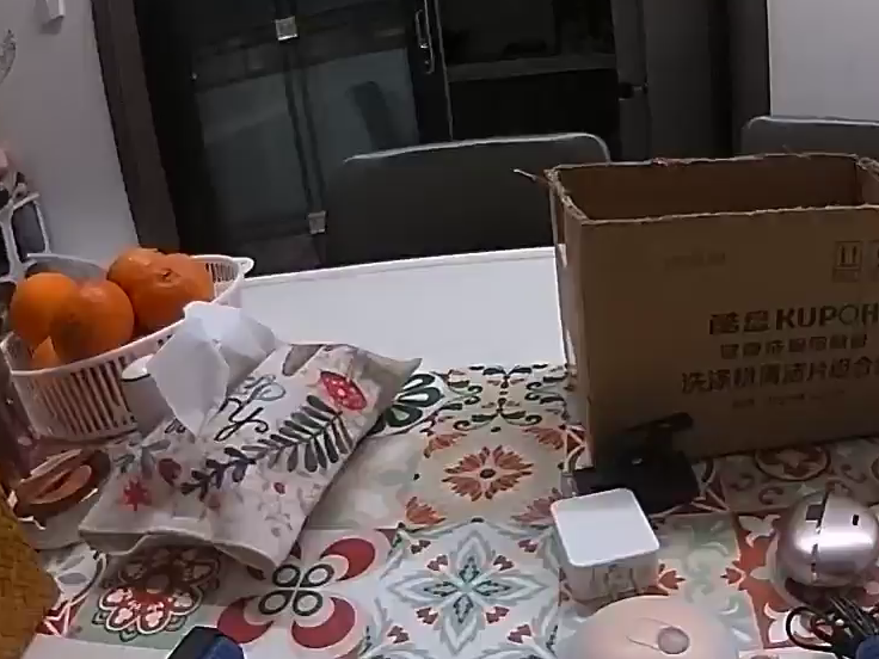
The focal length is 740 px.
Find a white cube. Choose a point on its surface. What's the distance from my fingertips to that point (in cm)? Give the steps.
Where the fingertips would meet: pixel (548, 616), depth ≈ 13.1 cm
White cube: pixel (607, 542), depth ≈ 34.2 cm
Forward = object depth - fingertip depth = 34.2 - 13.1 = 21.1 cm
Right of the fingertips ≈ 2.7 cm
Down from the fingertips ≈ 2.0 cm
Distance = √(forward² + right² + down²) = √(21.1² + 2.7² + 2.0²) = 21.4 cm
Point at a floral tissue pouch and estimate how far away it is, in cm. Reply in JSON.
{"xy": [235, 488], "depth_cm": 35.2}
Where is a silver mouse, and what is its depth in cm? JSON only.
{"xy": [827, 537], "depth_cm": 31.7}
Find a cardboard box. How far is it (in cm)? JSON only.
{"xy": [780, 300], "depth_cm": 37.1}
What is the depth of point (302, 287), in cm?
77.5
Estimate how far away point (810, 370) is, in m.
0.40
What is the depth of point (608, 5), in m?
1.59
